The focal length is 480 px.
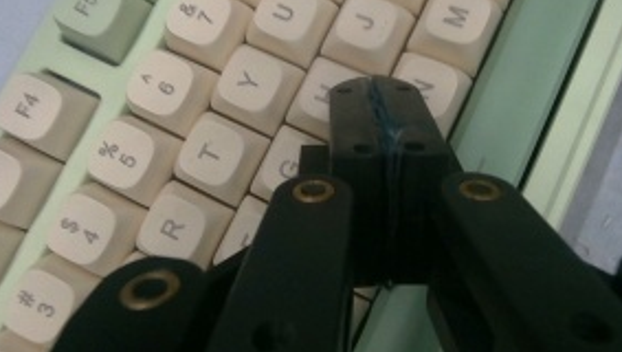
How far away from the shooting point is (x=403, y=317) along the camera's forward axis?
0.10 metres

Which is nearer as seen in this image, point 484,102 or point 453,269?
point 453,269

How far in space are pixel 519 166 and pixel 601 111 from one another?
2.6cm

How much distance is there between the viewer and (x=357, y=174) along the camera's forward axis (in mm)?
80

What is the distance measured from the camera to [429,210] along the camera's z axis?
0.08 metres

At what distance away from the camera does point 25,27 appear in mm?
174

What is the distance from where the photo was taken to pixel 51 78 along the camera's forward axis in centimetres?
12.2

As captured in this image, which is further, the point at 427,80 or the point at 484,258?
the point at 427,80

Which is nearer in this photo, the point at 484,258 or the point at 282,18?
the point at 484,258

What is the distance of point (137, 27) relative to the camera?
0.406ft

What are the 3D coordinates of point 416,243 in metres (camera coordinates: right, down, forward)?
(0.019, 0.012, 0.085)

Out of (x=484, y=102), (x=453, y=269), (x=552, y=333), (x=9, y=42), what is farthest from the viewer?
(x=9, y=42)

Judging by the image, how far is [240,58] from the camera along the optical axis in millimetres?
113

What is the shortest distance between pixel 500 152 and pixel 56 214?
10.0 centimetres

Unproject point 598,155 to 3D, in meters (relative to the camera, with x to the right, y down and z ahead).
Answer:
(0.075, -0.005, 0.119)

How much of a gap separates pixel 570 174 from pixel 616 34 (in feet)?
0.12

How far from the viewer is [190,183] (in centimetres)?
11.3

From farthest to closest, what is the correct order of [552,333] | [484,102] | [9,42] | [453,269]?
[9,42], [484,102], [453,269], [552,333]

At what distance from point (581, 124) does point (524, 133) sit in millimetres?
16

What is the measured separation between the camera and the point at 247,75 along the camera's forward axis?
0.11 metres

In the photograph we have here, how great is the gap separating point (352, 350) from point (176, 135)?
0.207ft

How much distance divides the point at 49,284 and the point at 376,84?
0.279 feet

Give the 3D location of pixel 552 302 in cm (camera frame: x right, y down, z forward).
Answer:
(2.8, 1.5, 5.4)
